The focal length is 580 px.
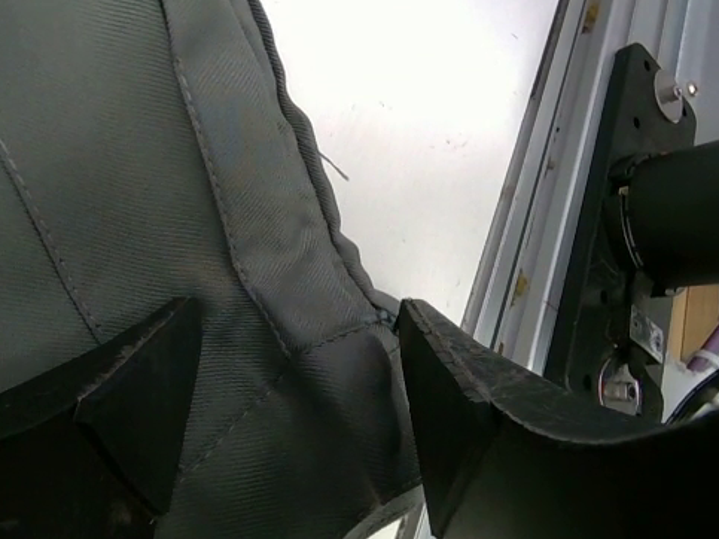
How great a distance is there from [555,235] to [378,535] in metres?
0.152

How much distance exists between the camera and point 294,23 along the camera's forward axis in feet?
0.606

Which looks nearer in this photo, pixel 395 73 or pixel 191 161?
pixel 191 161

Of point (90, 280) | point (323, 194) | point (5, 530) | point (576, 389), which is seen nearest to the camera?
point (5, 530)

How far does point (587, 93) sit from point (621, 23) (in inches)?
2.46

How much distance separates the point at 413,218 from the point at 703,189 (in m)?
0.127

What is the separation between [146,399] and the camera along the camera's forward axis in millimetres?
103

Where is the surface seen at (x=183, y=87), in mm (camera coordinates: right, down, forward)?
(-45, -47, 144)

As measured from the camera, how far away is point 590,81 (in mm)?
301

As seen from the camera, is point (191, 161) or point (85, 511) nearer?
point (85, 511)

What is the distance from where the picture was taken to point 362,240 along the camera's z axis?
0.629ft

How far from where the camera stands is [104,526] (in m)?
0.084

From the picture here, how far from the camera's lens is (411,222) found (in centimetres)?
20.6

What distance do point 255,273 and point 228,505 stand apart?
58 mm

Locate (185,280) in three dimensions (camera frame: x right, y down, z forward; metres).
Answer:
(-0.044, 0.003, 0.146)

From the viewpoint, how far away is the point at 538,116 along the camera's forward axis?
11.46 inches

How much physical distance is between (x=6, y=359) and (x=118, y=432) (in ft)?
0.175

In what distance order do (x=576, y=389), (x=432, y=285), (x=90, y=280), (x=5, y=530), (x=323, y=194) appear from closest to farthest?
(x=5, y=530) → (x=90, y=280) → (x=323, y=194) → (x=432, y=285) → (x=576, y=389)

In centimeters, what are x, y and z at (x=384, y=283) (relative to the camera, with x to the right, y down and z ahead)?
(0.8, 0.5, 19.5)

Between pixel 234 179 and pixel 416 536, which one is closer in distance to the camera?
pixel 234 179

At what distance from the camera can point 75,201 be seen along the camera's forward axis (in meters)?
0.133

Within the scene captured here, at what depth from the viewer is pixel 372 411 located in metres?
0.156
